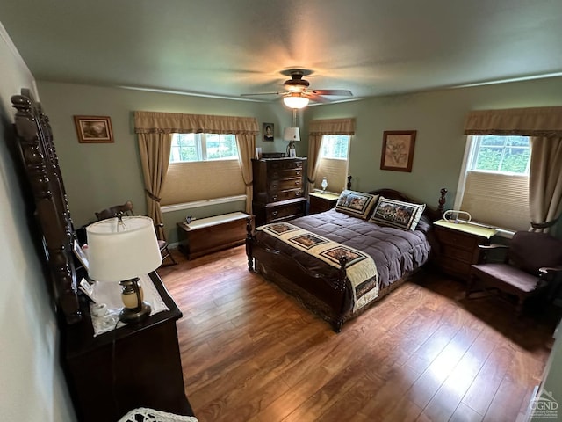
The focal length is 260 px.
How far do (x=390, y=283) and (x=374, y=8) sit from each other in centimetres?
249

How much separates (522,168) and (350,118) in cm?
247

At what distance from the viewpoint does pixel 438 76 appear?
104 inches

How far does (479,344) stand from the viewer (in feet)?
7.70

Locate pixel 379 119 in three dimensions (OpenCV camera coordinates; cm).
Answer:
(159, -148, 411)

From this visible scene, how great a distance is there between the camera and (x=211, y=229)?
13.2 feet

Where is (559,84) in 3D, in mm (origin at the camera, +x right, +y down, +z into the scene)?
(2764, -1249, 2529)

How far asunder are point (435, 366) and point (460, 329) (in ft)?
2.14

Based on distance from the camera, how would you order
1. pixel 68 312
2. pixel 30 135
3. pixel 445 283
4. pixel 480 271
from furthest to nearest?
1. pixel 445 283
2. pixel 480 271
3. pixel 68 312
4. pixel 30 135

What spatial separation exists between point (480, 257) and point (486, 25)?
2619 millimetres

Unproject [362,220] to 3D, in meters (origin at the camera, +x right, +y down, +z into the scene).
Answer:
(1.23, 0.14, 3.88)

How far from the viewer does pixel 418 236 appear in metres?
3.29

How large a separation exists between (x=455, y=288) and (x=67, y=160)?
16.8ft

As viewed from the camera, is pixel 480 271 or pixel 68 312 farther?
pixel 480 271

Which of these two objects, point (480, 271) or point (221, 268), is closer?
point (480, 271)

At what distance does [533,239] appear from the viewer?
2.71 m

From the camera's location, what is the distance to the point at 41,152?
1.14 m

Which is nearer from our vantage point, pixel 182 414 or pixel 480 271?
pixel 182 414

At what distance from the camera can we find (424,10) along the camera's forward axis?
1.25m

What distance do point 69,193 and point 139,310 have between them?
2858mm

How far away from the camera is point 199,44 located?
1754 millimetres

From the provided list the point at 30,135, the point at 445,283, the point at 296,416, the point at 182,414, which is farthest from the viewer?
the point at 445,283

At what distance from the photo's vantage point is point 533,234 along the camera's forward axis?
8.95 ft
